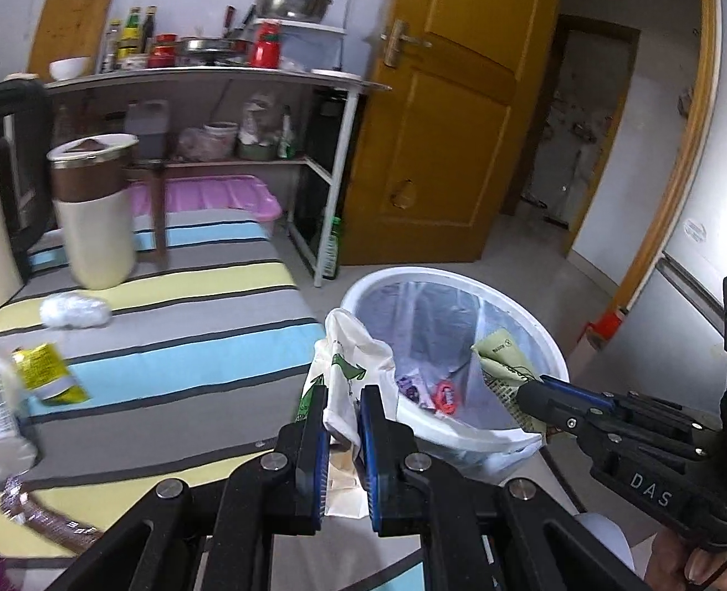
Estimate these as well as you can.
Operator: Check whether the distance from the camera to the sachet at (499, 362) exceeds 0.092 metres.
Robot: yes
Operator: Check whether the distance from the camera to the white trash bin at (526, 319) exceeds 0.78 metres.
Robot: no
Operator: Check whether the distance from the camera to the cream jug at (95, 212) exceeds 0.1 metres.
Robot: yes
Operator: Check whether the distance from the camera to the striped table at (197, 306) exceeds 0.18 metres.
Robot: yes
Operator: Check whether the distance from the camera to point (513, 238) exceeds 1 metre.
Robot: yes
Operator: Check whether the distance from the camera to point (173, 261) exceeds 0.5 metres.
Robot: no
